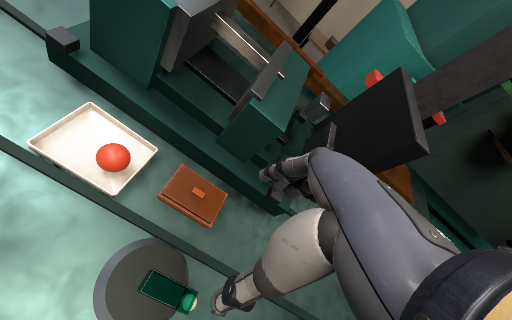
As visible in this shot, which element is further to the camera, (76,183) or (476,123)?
(476,123)

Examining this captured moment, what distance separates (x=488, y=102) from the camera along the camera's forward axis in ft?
3.19

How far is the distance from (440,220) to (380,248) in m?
2.21

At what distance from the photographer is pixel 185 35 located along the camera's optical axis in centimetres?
37.7

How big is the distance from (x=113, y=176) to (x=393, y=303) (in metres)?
0.48

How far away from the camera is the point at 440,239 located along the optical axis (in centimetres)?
7.5

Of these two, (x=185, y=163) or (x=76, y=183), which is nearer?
(x=76, y=183)

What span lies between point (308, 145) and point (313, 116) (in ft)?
0.28

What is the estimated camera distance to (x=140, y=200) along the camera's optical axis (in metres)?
0.44

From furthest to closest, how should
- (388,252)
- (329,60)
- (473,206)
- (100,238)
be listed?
(329,60) > (473,206) > (100,238) > (388,252)

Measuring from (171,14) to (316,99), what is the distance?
345 mm

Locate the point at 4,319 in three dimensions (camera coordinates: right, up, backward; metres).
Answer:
(-0.334, -0.212, -0.288)

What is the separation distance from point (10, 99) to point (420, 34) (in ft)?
5.71

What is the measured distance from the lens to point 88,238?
1.208 feet

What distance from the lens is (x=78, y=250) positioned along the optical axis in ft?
1.17

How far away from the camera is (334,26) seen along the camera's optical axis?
10.903 feet

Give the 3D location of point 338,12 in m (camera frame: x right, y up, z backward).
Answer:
(1.209, 2.162, -3.185)

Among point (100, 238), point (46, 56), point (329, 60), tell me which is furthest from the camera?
point (329, 60)

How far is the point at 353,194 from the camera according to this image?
0.303ft

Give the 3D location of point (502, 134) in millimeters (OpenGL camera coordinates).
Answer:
(1181, 122, -1041)

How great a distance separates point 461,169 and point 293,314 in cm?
134.3

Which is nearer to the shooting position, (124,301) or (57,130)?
(124,301)

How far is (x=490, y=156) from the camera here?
1134 millimetres
